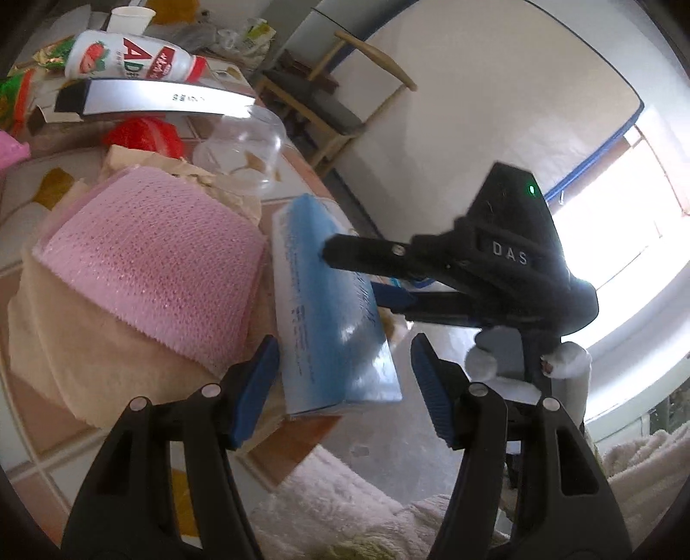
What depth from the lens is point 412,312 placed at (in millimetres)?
176

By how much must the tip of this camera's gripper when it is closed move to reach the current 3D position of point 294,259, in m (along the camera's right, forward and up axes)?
(-0.028, 0.012, 0.043)

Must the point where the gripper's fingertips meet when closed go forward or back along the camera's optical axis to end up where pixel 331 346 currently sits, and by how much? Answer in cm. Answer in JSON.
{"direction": "back", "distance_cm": 2.0}

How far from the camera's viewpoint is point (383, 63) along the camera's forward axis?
840mm

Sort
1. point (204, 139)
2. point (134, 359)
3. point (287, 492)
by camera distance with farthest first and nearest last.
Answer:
point (204, 139) > point (287, 492) > point (134, 359)

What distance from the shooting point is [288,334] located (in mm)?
123

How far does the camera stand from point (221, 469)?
0.145 ft

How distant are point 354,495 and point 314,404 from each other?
119 millimetres

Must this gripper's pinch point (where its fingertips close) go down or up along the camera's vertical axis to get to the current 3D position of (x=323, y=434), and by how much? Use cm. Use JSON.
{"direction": "down", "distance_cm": 5.7}

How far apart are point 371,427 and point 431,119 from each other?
136.9 cm

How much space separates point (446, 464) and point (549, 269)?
1.07 meters

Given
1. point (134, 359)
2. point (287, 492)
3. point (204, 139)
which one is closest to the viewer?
point (134, 359)

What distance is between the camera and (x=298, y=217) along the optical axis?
0.509 feet

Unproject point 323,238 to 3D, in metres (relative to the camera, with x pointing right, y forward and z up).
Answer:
(-0.012, 0.145, 0.020)

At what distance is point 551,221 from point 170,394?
0.718 ft

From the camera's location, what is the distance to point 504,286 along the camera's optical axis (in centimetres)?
9.6

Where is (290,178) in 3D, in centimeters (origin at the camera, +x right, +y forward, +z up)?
(-5.8, 26.0, 10.0)

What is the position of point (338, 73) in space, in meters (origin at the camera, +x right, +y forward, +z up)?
(-0.045, 1.354, 1.299)

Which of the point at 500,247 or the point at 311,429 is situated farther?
the point at 311,429

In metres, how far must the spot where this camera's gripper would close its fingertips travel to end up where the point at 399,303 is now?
0.06

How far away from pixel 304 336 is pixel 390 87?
1557 millimetres

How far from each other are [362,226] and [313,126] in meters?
0.78

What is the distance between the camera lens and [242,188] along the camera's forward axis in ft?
0.67

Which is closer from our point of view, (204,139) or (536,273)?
(536,273)

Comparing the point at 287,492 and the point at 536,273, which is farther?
the point at 287,492

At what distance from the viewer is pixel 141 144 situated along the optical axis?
130mm

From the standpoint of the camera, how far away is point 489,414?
0.06 meters
